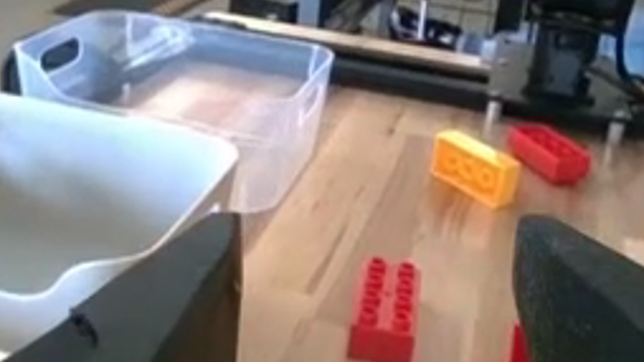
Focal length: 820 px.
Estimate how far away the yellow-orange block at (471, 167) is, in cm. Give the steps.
Physical size ~ 6.6 cm
Endpoints: (435, 149), (515, 189)
Size in pixels = sqrt((515 - 435)**2 + (189 - 149)**2) = 89 px
Depth = focal length * physical size / size in pixels = 820 * 6.6 / 89 = 60.8 cm
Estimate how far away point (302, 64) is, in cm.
71.2
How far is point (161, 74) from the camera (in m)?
0.72
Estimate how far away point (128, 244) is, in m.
0.46
